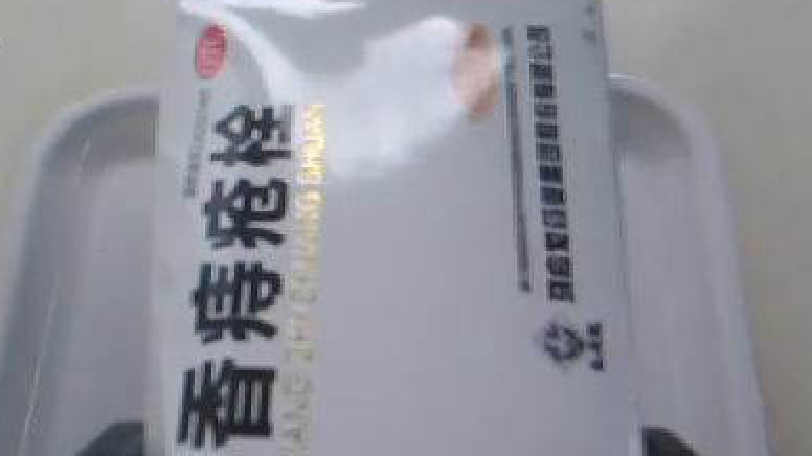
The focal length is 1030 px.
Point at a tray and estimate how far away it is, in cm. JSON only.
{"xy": [61, 275], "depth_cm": 28.4}
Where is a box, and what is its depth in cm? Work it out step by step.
Position in the image: (394, 400)
Edge pixels: (155, 379), (632, 382)
Size in the image = sqrt((632 - 155)^2 + (382 - 379)^2) = 477 px
Actual size ≈ 4.8 cm
Depth = focal length * actual size / size in the image = 1030 * 4.8 / 477 = 10.4 cm
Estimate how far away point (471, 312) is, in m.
0.105
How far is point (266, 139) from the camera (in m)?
0.112
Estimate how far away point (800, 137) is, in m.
0.289
